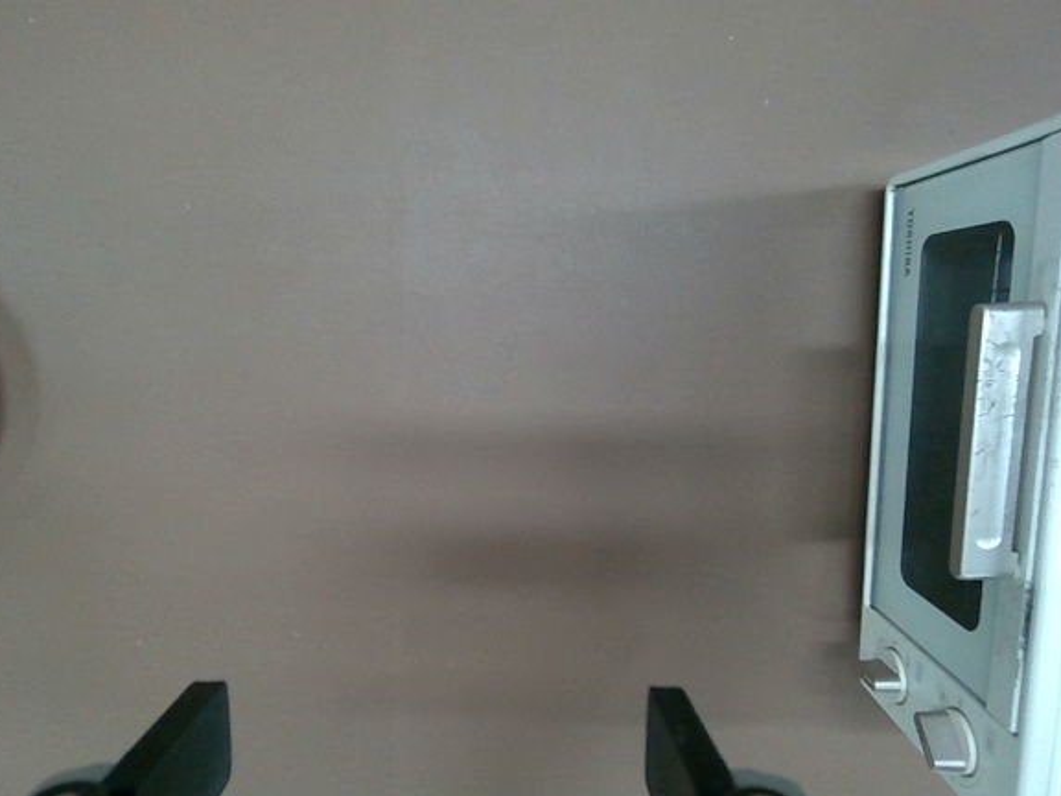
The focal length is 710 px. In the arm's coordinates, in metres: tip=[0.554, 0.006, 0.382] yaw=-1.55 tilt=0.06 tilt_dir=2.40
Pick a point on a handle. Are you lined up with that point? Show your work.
Handle: at (999, 435)
Where the gripper would land: (505, 428)
Gap right in the image ≈ 0.242 m
Gap up in the image ≈ 0.022 m
Image right, in the arm's axes = (cos(yaw), sin(yaw)) = (cos(-1.55), sin(-1.55)) = (0.021, -1.000)
Image up, in the arm's axes = (-sin(yaw), cos(yaw)) = (1.000, 0.021)
Move = gap right · image right + gap up · image up = 0.242 · (0.021, -1.000) + 0.022 · (1.000, 0.021) = (0.027, -0.242) m
Goal = tip + move = (0.554, 0.006) + (0.027, -0.242) = (0.581, -0.236) m
Distance to move = √(0.027² + (-0.242)²) = 0.244 m
Lined up (within 0.02 m)? 0.244 ≥ 0.02, so no
